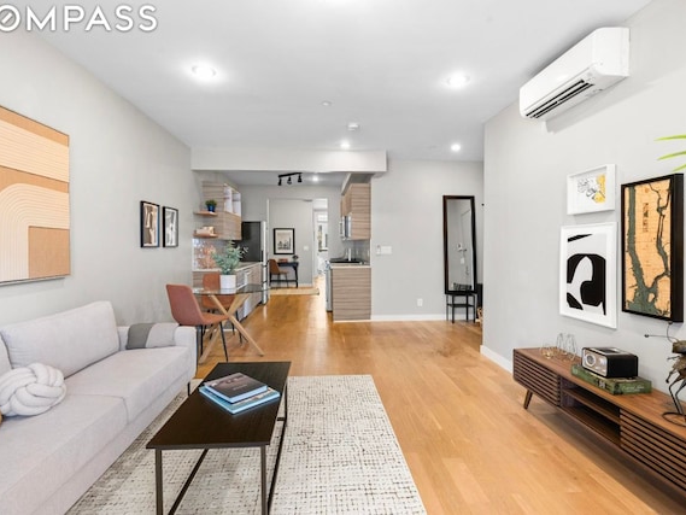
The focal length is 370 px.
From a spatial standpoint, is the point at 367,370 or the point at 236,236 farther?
the point at 236,236

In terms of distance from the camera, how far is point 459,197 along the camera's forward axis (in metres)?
6.08

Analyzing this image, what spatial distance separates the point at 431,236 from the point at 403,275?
2.55ft

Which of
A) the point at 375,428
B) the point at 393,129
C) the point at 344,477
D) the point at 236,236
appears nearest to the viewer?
the point at 344,477

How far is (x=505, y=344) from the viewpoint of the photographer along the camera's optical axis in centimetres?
372

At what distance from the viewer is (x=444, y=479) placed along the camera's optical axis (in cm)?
198

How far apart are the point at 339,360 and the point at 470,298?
3.05 meters

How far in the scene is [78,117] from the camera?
287 cm

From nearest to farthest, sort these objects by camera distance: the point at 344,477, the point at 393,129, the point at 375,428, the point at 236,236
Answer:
the point at 344,477, the point at 375,428, the point at 393,129, the point at 236,236

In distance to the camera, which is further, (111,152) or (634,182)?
(111,152)

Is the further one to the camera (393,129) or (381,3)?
(393,129)

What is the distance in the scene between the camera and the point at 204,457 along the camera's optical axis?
6.88ft

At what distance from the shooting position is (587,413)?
233cm

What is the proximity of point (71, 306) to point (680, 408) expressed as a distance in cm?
379

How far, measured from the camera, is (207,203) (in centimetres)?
572

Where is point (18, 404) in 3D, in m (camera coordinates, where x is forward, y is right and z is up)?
(1.70, -1.48, -0.67)

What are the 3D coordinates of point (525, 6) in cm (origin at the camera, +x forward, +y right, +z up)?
(215, 105, 145)

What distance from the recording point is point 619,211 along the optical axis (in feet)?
7.64

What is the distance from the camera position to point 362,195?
6.01 metres

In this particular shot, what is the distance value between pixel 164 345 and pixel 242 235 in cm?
583

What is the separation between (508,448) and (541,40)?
266cm

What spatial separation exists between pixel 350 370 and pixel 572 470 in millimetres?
2006

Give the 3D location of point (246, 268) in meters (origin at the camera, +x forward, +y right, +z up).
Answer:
(6.69, -1.73, -0.19)
